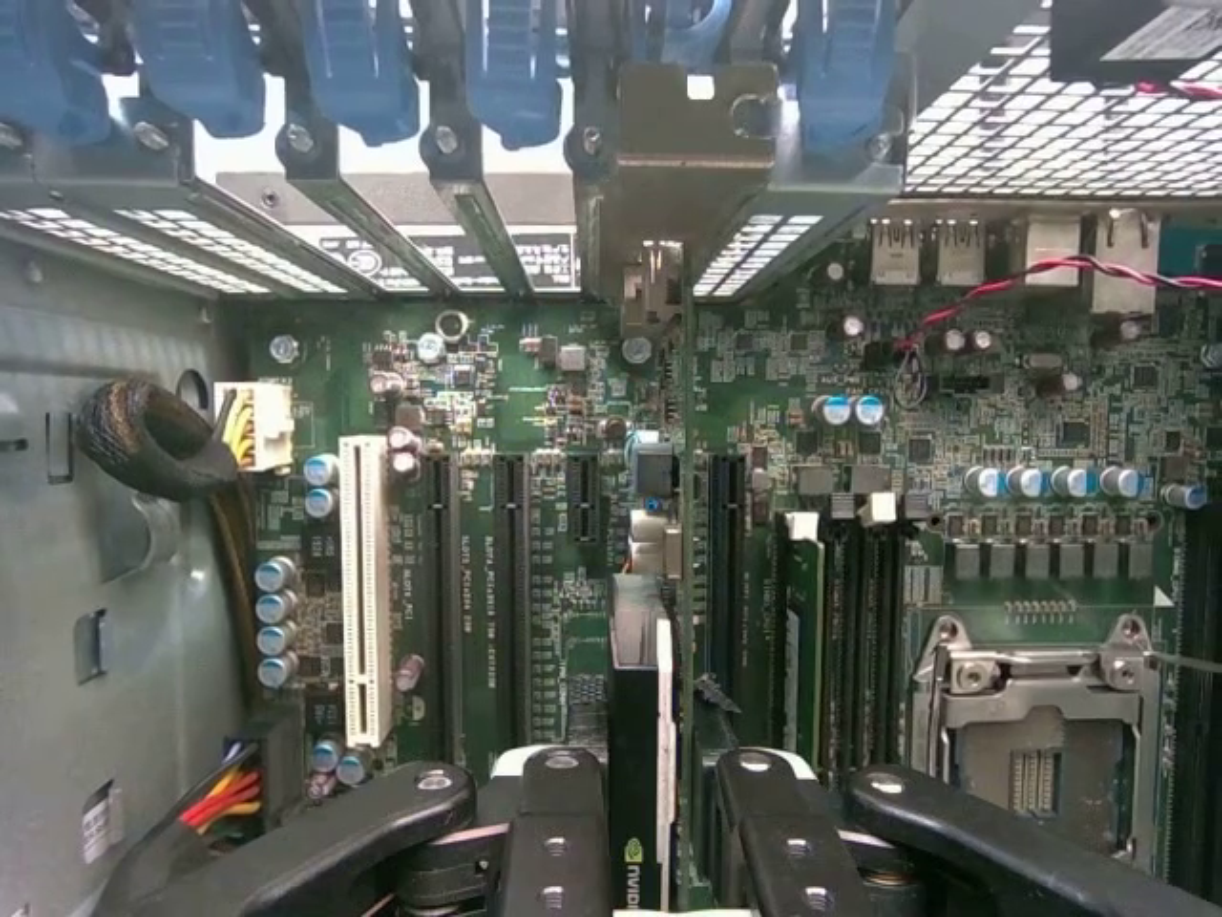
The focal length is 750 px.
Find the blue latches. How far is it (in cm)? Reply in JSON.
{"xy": [363, 58], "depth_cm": 9.0}
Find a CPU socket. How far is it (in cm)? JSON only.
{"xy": [1032, 726], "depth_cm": 22.3}
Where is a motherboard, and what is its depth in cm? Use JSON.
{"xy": [478, 383], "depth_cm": 21.5}
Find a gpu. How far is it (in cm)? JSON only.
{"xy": [638, 736], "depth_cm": 12.1}
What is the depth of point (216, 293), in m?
0.195
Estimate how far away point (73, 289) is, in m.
0.151
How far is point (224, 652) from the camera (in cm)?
21.1
